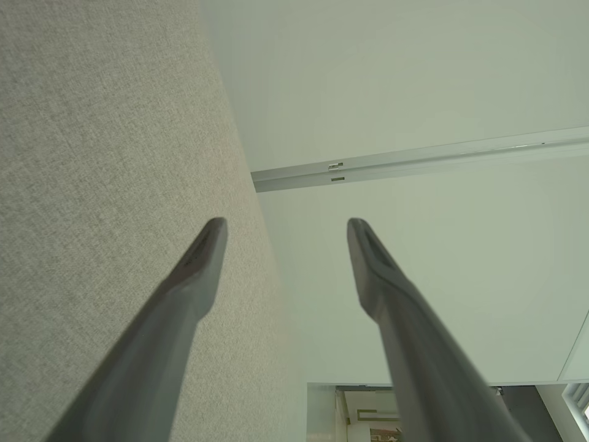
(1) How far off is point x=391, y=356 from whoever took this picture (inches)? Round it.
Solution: 3
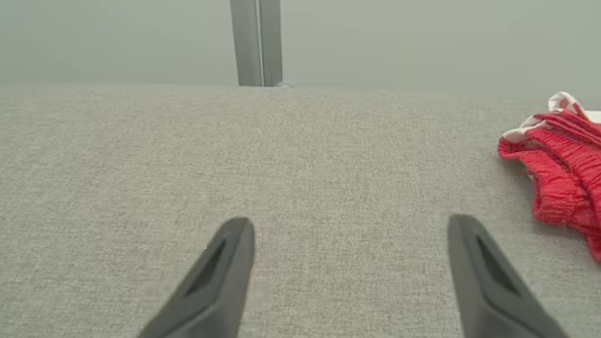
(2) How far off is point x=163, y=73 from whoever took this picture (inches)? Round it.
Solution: 30
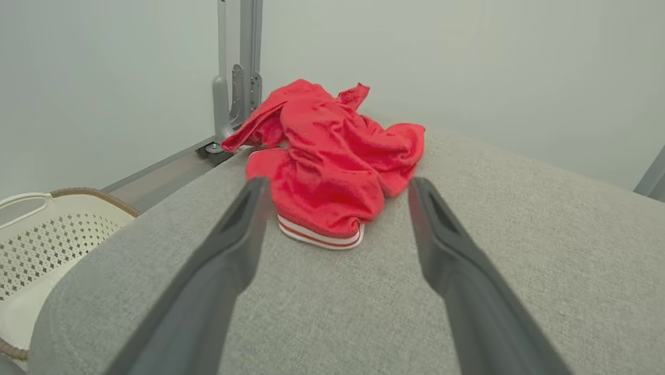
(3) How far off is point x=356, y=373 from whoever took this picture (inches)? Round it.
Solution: 8
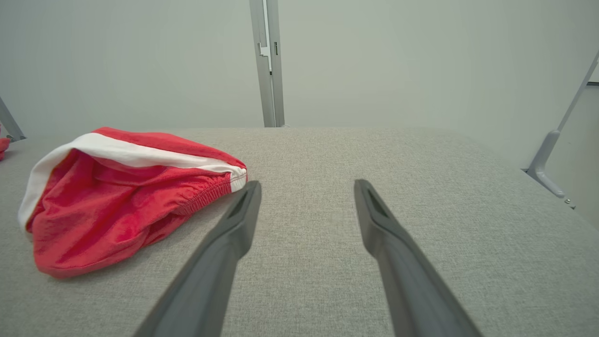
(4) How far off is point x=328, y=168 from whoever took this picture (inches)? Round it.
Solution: 13
